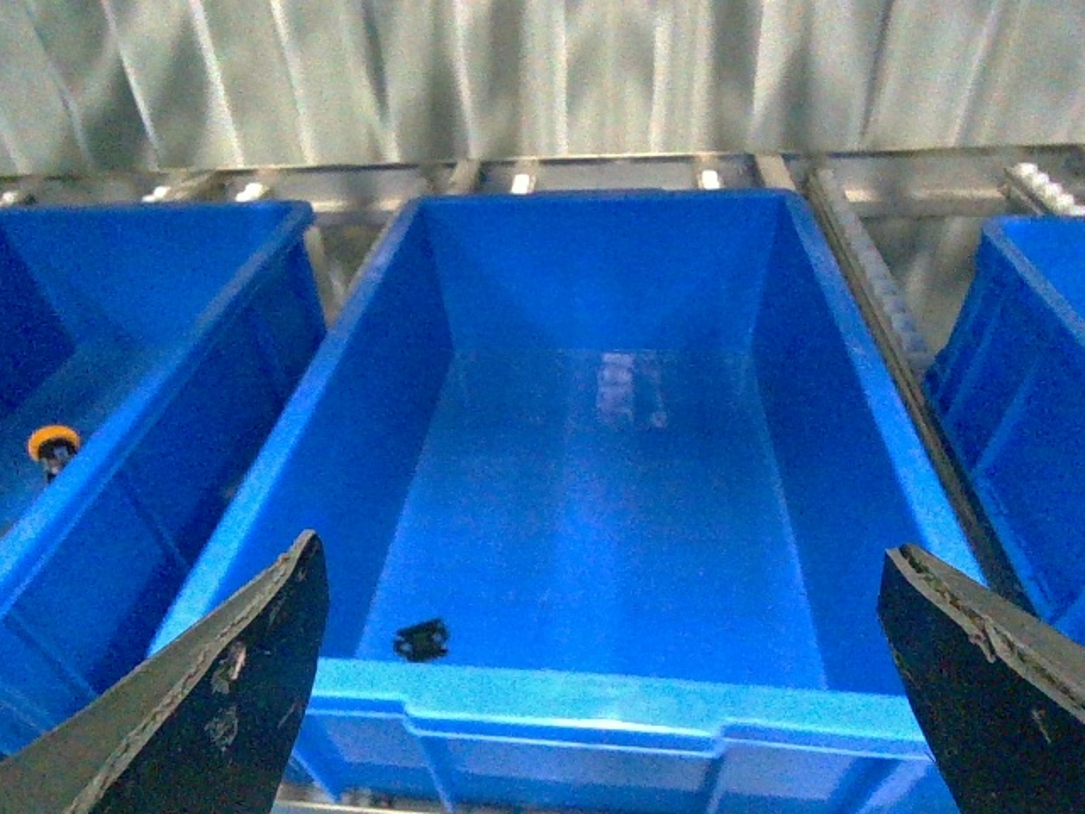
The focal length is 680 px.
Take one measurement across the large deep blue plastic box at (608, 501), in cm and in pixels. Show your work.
True size ≈ 36.0 cm
Edge pixels: (234, 501), (946, 501)
Apparent size = 946 − 234 = 712 px
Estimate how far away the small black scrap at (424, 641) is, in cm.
44.9
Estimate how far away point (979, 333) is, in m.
0.52
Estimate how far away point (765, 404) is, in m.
0.64
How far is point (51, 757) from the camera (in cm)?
6.1
